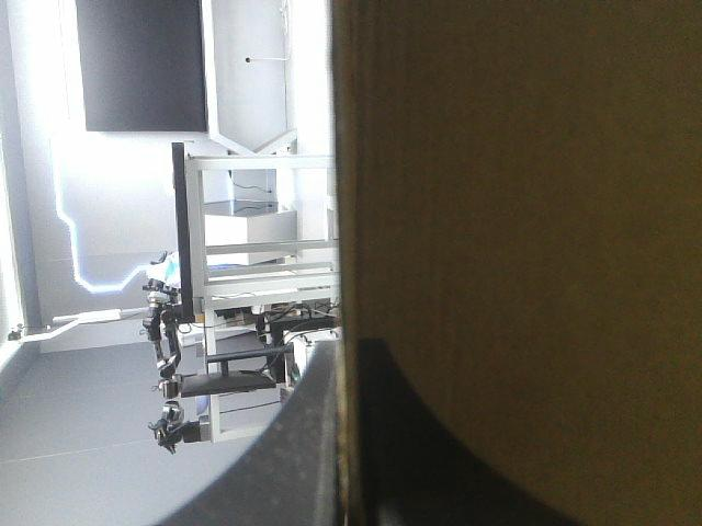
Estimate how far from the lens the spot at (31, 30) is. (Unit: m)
It's roughly 4.6m from the lens.
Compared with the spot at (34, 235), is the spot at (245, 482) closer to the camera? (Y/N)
Y
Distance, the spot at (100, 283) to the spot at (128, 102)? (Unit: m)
It comes to 1.6m.
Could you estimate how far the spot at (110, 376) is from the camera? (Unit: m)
Close to 4.8m.
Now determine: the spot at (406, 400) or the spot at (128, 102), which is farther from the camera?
the spot at (128, 102)
